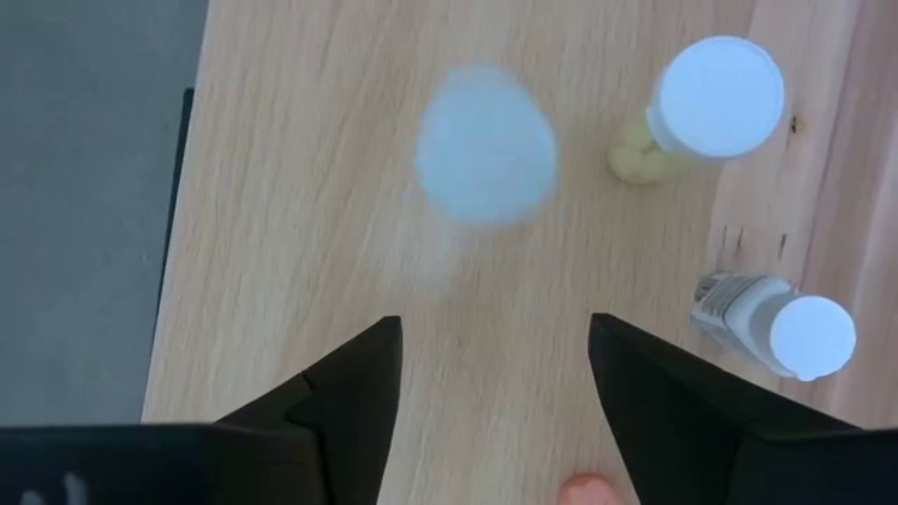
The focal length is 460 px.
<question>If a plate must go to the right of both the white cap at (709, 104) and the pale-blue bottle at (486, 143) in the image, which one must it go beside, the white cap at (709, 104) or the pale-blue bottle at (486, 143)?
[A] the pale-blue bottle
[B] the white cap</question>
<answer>B</answer>
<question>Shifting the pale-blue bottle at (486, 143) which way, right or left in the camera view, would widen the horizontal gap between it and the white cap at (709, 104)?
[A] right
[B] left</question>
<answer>B</answer>
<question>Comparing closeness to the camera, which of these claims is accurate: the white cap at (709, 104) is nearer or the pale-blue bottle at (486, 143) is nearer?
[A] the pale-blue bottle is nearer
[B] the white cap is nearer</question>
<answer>B</answer>
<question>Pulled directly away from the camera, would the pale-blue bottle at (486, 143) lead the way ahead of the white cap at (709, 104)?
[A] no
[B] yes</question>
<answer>B</answer>
